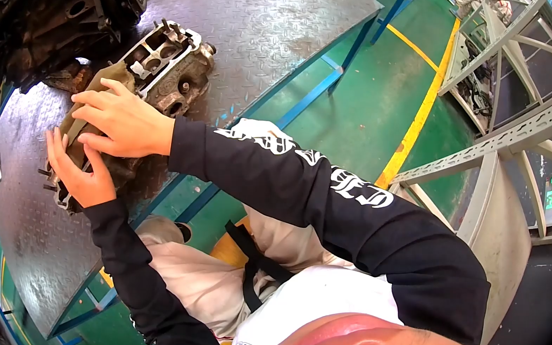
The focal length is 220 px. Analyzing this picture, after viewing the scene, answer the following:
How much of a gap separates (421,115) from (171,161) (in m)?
1.59

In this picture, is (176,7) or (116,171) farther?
(176,7)

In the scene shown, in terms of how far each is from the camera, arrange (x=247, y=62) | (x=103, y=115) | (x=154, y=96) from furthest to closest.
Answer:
(x=247, y=62)
(x=154, y=96)
(x=103, y=115)

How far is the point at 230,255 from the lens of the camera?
1.982ft

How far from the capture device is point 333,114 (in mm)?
1205

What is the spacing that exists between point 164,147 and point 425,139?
1.53 m

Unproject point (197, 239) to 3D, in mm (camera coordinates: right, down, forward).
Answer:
(-433, 378, 1106)

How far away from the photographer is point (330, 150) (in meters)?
1.14

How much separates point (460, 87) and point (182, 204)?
2160mm

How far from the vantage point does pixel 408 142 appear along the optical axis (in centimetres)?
119.3

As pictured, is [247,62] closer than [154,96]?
No

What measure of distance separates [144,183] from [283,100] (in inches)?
37.77

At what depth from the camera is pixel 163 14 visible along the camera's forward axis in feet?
1.53

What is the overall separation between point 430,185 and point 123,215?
1.57 metres

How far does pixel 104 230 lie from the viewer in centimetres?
22.8

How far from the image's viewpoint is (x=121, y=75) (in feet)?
0.87

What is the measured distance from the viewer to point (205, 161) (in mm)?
268

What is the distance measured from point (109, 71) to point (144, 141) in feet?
0.54

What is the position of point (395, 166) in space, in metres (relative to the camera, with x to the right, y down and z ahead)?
(0.710, -0.025, 1.150)

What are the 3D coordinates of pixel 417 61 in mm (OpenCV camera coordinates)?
(1230, -926, 1379)

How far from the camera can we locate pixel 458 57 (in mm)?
1372

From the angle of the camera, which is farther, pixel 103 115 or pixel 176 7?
pixel 176 7

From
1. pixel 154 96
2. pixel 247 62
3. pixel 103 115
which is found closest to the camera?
pixel 103 115
